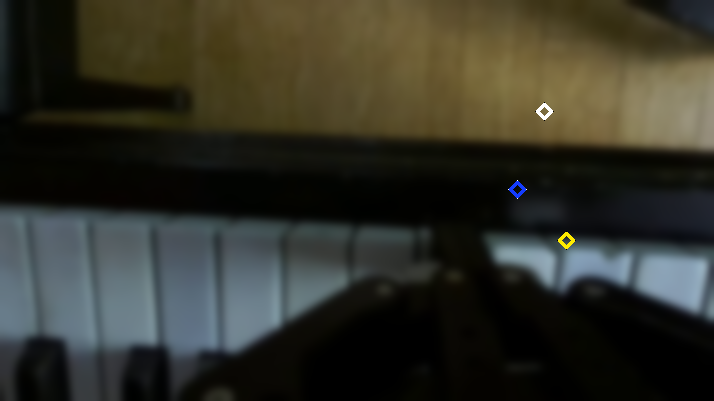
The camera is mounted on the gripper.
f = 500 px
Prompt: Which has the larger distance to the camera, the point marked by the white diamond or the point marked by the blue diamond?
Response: the point marked by the white diamond

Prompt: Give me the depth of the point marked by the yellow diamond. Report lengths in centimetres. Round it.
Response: 17 centimeters

